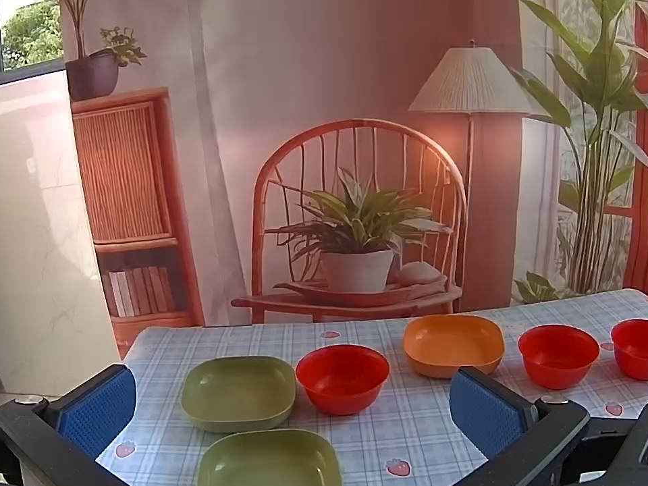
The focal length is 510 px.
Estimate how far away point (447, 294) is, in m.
0.999
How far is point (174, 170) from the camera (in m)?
0.918
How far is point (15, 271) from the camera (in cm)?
135.9
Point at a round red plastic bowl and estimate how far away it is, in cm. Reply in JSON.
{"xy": [343, 380], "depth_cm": 65.9}
